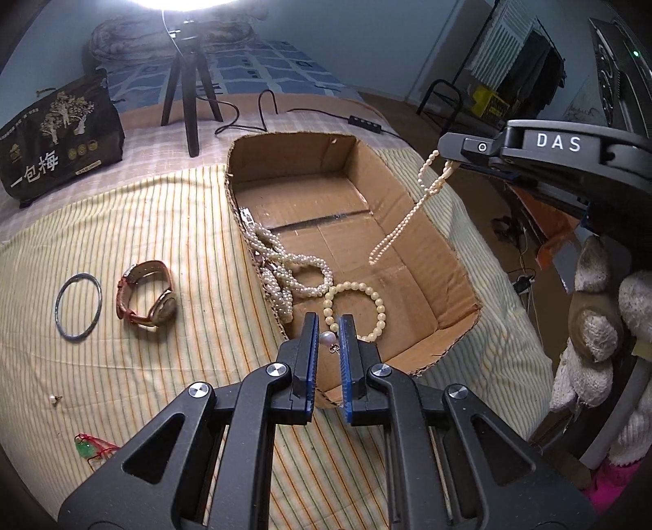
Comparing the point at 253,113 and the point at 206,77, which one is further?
the point at 253,113

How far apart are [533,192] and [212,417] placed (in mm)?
202

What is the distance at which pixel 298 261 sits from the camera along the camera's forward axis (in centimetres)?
23.2

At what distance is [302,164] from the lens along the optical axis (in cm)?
30.2

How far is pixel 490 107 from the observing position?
4.916 feet

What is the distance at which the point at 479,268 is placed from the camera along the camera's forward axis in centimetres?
32.4

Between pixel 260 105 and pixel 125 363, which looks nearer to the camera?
pixel 125 363

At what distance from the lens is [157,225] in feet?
0.732

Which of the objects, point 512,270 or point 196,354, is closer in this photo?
point 196,354

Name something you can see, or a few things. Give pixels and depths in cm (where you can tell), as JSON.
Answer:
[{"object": "dark bangle", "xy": [78, 306]}, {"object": "cream bead bracelet", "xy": [367, 302]}, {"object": "open cardboard box", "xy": [440, 261], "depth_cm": 23.8}, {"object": "twisted pearl strand", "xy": [285, 265]}, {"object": "green charm", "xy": [88, 449]}, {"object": "small pearl stud", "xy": [54, 400]}]

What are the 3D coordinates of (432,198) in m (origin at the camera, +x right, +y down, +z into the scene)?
(0.174, -0.095, 0.376)

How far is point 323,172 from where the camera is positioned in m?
0.326

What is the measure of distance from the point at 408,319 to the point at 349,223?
12.7cm

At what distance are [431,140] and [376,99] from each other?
1.858 ft

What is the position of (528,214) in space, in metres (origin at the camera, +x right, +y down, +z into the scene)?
(1.285, -0.270, 1.199)

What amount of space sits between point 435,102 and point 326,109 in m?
2.080

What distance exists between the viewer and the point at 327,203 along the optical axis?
295 millimetres

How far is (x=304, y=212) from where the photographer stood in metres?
0.277
